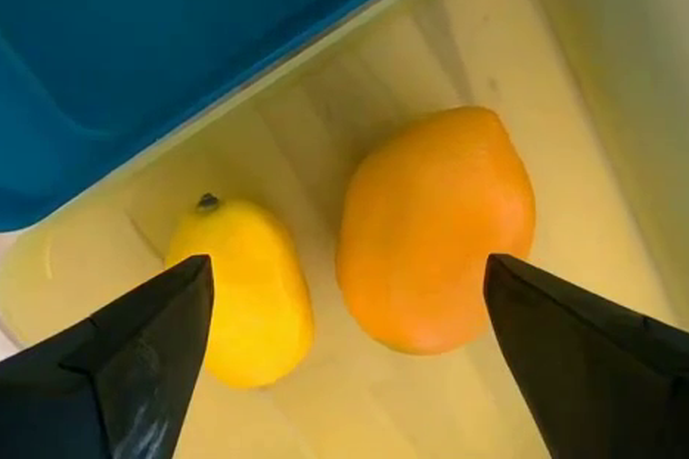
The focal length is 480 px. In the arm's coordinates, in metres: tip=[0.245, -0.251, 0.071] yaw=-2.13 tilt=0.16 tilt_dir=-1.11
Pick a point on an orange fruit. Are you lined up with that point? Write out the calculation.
Orange fruit: pixel (433, 228)
Spot straight below the gripper: (338, 246)
Gap right in the image: about 0.023 m
Gap up in the image: about 0.007 m
Image right, in the arm's axes = (cos(yaw), sin(yaw)) = (cos(-2.13), sin(-2.13)) = (-0.531, -0.848)
Image up, in the arm's axes = (-sin(yaw), cos(yaw)) = (0.848, -0.531)
Move = gap right * image right + gap up * image up = 0.023 * (-0.531, -0.848) + 0.007 * (0.848, -0.531) = (-0.006, -0.023) m
New position = tip + move = (0.245, -0.251) + (-0.006, -0.023) = (0.239, -0.274) m
Distance to move = sqrt((-0.006)^2 + (-0.023)^2) = 0.024 m
Lined up (within 0.02 m)? 0.024 >= 0.02, so no
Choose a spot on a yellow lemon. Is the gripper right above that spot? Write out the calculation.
Yellow lemon: pixel (242, 287)
Spot straight below the gripper: (338, 246)
Gap right in the image: about -0.027 m
Gap up in the image: about -0.016 m
Image right, in the arm's axes = (cos(yaw), sin(yaw)) = (cos(-2.13), sin(-2.13)) = (-0.531, -0.848)
Image up, in the arm's axes = (-sin(yaw), cos(yaw)) = (0.848, -0.531)
Move = gap right * image right + gap up * image up = -0.027 * (-0.531, -0.848) + (-0.016) * (0.848, -0.531) = (0.001, 0.031) m
New position = tip + move = (0.245, -0.251) + (0.001, 0.031) = (0.246, -0.220) m
Distance to move = sqrt(0.001^2 + 0.031^2) = 0.031 m
Lined up (within 0.02 m)? 0.031 >= 0.02, so no
